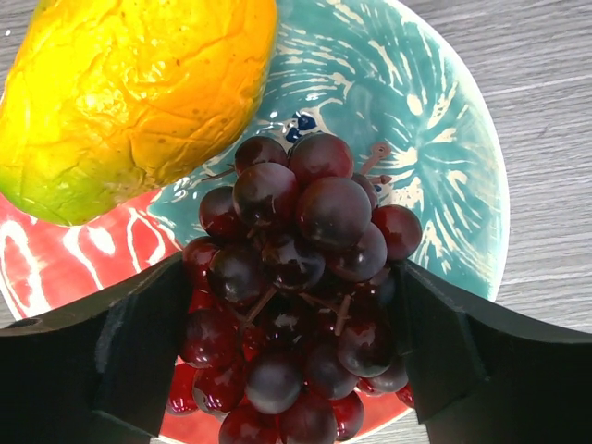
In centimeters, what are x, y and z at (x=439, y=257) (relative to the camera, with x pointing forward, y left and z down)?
(15.4, -6.1, 1.5)

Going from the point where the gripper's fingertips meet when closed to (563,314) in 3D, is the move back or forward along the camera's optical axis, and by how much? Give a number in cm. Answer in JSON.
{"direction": "forward", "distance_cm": 2.9}

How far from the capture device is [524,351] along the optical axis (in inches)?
2.42

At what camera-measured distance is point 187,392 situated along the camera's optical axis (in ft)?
0.479

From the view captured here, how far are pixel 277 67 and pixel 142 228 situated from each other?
3.65 inches

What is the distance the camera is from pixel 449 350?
0.303 feet

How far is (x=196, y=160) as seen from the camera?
0.371 ft

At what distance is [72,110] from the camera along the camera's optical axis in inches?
3.60

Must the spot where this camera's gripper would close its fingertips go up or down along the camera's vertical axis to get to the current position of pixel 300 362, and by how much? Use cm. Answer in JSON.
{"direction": "down", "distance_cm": 2.9}

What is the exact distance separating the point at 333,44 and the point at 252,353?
0.116 metres

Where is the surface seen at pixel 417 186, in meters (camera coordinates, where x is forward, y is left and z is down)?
(0.149, -0.049, -0.014)

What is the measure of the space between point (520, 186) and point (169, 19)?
0.156 metres

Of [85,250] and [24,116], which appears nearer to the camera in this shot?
[24,116]

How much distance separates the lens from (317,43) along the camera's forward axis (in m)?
0.134

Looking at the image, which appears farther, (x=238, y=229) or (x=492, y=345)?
(x=238, y=229)

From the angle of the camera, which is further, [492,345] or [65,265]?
[65,265]

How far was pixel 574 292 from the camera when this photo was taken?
17.5cm

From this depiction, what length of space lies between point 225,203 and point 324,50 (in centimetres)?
6.9

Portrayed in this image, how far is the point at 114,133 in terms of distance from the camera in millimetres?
95

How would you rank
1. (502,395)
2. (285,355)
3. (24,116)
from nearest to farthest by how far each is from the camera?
1. (502,395)
2. (24,116)
3. (285,355)

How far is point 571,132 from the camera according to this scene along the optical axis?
156 millimetres

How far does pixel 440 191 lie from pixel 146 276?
0.114 m

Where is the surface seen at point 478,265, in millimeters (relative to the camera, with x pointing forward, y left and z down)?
(148, -74, 18)

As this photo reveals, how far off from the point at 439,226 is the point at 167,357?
0.379 feet

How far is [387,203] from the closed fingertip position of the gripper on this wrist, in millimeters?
49

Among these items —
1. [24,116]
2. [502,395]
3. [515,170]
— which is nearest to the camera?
[502,395]

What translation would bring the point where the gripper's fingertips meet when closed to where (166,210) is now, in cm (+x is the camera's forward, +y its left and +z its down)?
(1.4, 5.6, -2.3)
